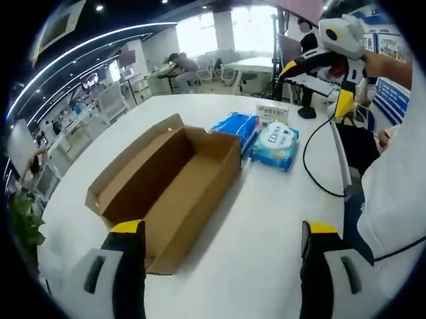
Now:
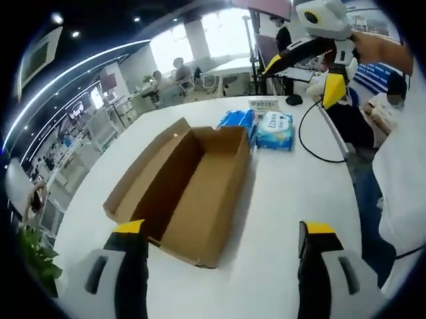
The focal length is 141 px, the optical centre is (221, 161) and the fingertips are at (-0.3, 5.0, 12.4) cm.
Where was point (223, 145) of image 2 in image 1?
[213, 151]
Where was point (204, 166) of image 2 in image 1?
[189, 168]
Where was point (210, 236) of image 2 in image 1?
[170, 244]
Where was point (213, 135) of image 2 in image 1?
[204, 139]
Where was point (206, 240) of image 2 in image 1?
[166, 245]
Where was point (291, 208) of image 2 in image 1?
[271, 228]
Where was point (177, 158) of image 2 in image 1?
[163, 155]
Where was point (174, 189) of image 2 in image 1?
[157, 184]
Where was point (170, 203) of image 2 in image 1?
[151, 198]
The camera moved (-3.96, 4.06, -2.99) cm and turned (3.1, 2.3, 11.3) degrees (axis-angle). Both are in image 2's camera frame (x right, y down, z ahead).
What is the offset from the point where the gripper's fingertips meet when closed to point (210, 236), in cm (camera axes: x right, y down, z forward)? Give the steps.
Match in image 1: (170, 244)
Lens distortion: too large to triangulate
Depth by eye: about 17.2 cm
Right of the camera: about -1.5 cm
Down from the camera: about 10.3 cm
From the fingertips = (right, down, depth) - fingertips = (-1.5, 10.3, 17.2) - (-0.3, 5.0, 12.4) = (-1.2, 5.3, 4.8) cm
Between the fingers? no
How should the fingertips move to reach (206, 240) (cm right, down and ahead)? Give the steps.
Match in image 1: (166, 245)
Lens distortion: too large to triangulate
Depth by eye: about 16.3 cm
Right of the camera: about -1.9 cm
Down from the camera: about 10.4 cm
From the fingertips = (right, down, depth) - fingertips = (-1.9, 10.4, 16.3) - (-0.3, 5.0, 12.4) = (-1.6, 5.4, 3.9) cm
Between the fingers? no
